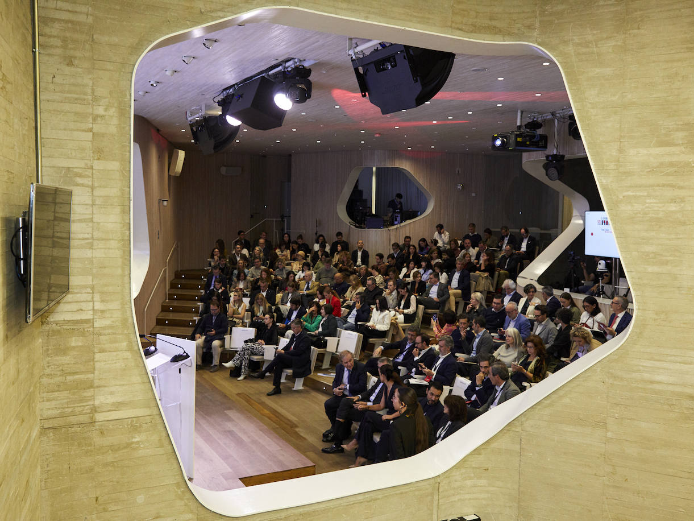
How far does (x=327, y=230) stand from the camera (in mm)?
15663

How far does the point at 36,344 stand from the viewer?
2.80 metres

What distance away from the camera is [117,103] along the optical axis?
2935 mm

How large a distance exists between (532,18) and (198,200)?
13374 mm

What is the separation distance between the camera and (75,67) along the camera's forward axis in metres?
2.84

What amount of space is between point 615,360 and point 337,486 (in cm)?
179

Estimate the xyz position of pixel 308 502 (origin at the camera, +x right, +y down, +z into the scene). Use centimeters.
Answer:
(-21, 134, 336)

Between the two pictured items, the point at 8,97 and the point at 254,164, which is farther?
the point at 254,164

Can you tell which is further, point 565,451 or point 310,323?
point 310,323

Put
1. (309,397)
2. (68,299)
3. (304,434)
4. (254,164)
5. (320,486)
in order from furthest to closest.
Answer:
(254,164) > (309,397) > (304,434) > (320,486) > (68,299)

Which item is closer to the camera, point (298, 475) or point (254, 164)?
point (298, 475)

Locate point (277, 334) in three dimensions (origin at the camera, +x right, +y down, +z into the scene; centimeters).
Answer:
(-104, 111, 910)

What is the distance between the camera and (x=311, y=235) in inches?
632

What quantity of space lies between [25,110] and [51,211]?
0.53 meters

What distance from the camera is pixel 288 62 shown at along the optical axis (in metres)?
5.96

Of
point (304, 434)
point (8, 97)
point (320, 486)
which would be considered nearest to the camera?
point (8, 97)

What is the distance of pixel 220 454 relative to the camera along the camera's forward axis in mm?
5909

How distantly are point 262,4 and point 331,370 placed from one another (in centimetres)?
640

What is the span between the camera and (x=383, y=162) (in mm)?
14764

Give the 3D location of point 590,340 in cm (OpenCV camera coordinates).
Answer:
(227, 75, 561)

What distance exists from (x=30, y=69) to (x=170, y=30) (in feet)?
2.21

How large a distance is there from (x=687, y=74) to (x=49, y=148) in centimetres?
337

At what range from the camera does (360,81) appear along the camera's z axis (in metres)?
5.23
